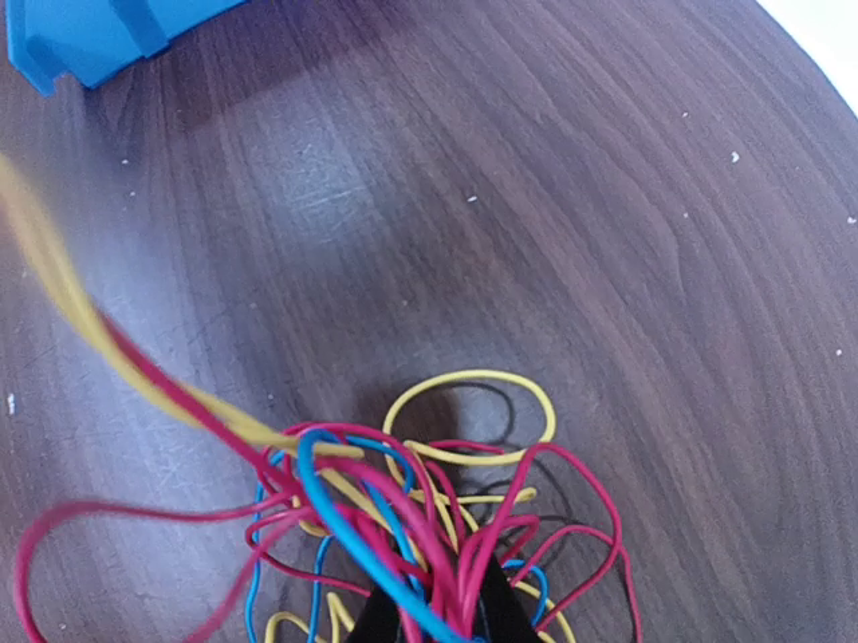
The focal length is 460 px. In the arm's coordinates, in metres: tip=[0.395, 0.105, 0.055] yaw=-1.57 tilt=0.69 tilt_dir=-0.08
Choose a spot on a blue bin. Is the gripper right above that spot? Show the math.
Blue bin: pixel (85, 39)
Going straight down, the gripper lands at: (442, 561)
Gap right in the image: about -0.179 m
Gap up in the image: about 0.211 m
Image right, in the arm's axes = (cos(yaw), sin(yaw)) = (cos(-1.57), sin(-1.57)) = (0.001, -1.000)
Image up, in the arm's axes = (-sin(yaw), cos(yaw)) = (1.000, 0.001)
Move = gap right * image right + gap up * image up = -0.179 * (0.001, -1.000) + 0.211 * (1.000, 0.001) = (0.211, 0.179) m
Target = tip + move = (0.395, 0.105) + (0.211, 0.179) = (0.606, 0.284) m
Length of the move = sqrt(0.211^2 + 0.179^2) = 0.277 m
Lined up (within 0.02 m)? 0.277 >= 0.02, so no
